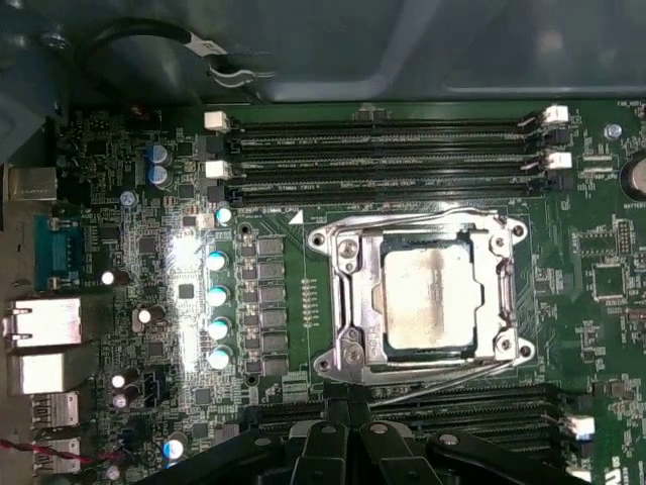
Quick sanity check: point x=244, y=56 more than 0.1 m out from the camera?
yep
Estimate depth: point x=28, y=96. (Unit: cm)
12.0
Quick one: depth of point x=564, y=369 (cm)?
18.9
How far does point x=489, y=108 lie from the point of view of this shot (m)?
0.190
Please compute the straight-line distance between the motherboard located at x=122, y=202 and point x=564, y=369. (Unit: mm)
219
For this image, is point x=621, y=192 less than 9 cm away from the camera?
nope
